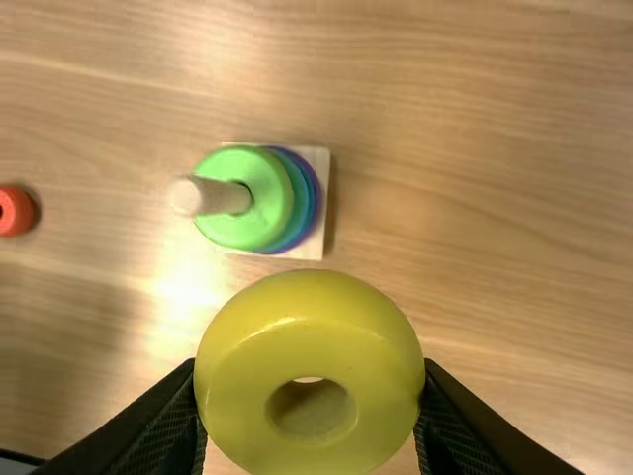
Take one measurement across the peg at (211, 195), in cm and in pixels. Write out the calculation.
Physical size ≈ 1.2 cm
Edge pixels: (210, 179), (214, 213)
Size in the image = √((214 − 210)² + (213 − 179)²) = 34 px
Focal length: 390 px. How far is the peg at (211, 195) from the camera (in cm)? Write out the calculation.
Depth = focal length × physical size ÷ size in the image = 390 × 1.2 ÷ 34 = 13.8 cm
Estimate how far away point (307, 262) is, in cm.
31.2
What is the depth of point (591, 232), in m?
0.30
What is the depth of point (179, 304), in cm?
32.2
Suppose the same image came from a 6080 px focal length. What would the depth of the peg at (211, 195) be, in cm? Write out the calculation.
Depth = focal length × physical size ÷ size in the image = 6080 × 1.2 ÷ 34 = 214.6 cm
